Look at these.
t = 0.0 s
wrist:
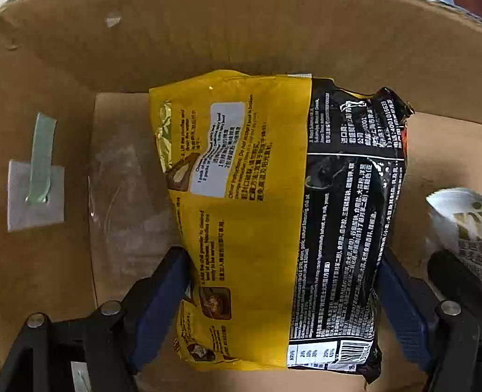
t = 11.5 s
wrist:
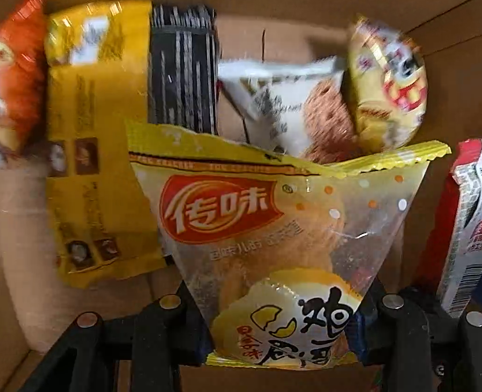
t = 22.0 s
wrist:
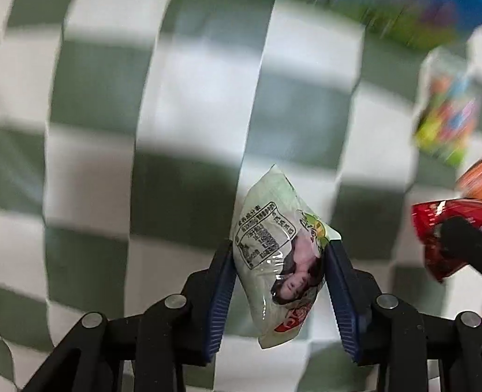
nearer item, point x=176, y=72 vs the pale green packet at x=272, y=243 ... The pale green packet at x=272, y=243
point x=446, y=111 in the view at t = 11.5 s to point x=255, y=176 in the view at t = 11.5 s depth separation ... 9.4cm
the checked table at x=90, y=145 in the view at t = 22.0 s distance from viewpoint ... 20.3cm
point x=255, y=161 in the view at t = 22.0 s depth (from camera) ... 21.8cm
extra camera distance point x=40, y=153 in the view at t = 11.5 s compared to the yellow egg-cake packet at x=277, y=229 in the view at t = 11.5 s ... 7.0cm
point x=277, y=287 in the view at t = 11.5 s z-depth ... 7.1cm
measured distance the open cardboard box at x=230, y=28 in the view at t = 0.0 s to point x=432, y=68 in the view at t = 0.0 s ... 10.0cm
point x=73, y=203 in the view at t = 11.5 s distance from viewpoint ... 13.0cm
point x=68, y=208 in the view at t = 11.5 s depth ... 13.0cm
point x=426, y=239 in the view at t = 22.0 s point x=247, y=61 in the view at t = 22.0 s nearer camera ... Point x=426, y=239 in the view at t = 22.0 s
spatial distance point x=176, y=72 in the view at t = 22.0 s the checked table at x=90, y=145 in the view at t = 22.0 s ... 8.8cm
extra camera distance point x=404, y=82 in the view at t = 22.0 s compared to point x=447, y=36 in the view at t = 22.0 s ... 5.2cm
